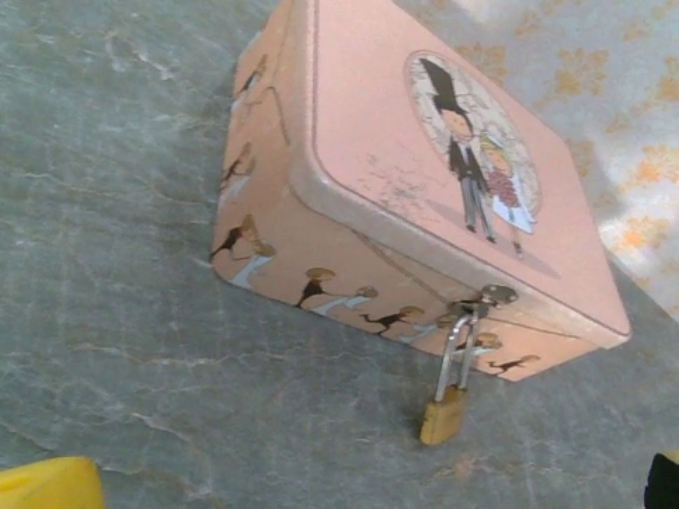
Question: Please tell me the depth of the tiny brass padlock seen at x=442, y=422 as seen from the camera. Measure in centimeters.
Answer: 28.6 centimeters, roughly.

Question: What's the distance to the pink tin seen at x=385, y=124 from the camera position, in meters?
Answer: It's about 0.258 meters away.

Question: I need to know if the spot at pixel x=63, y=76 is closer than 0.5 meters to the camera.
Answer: Yes

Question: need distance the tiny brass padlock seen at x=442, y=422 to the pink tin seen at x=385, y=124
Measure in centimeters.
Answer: Approximately 15.6 centimeters.

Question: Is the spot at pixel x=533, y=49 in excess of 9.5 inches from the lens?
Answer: Yes

